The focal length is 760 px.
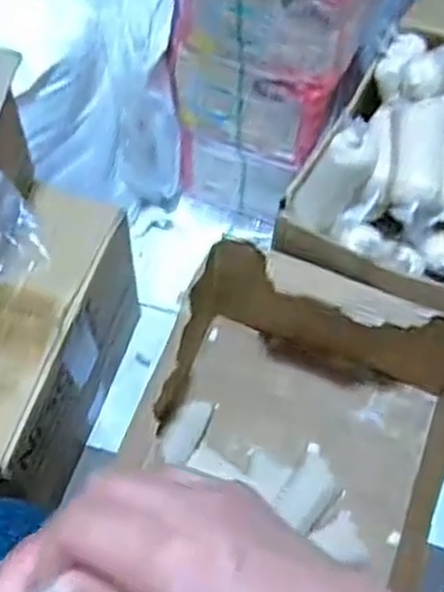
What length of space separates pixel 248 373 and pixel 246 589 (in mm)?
728

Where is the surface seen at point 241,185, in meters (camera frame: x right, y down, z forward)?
(0.025, -0.146, 1.010)

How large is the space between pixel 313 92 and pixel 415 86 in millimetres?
111

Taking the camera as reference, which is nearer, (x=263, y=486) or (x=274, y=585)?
(x=274, y=585)

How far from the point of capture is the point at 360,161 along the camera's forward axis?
745 millimetres

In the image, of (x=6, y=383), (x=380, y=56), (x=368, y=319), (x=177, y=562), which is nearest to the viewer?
(x=177, y=562)

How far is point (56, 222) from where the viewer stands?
74.6cm

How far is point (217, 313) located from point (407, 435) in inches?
10.75

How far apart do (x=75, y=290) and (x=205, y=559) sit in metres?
0.509

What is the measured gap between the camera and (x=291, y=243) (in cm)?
81.2

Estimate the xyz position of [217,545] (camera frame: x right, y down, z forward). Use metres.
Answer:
(-0.001, 0.079, 0.244)

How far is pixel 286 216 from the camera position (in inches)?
32.21

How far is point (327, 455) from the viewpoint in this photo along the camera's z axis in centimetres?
94.8

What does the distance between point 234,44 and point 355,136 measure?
186 millimetres

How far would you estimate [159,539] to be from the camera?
247mm

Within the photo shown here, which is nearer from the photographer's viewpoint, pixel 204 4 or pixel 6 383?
pixel 6 383

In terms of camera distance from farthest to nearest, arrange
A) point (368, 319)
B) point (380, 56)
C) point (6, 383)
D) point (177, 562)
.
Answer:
point (380, 56) > point (368, 319) > point (6, 383) > point (177, 562)

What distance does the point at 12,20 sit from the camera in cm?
84.3

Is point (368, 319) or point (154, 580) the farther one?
point (368, 319)

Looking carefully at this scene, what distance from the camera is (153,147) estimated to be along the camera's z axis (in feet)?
3.146

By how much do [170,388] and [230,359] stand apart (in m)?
0.083

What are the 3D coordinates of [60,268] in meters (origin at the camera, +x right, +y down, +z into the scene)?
(-0.155, -0.026, 0.723)

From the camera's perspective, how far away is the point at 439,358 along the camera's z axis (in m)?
0.947
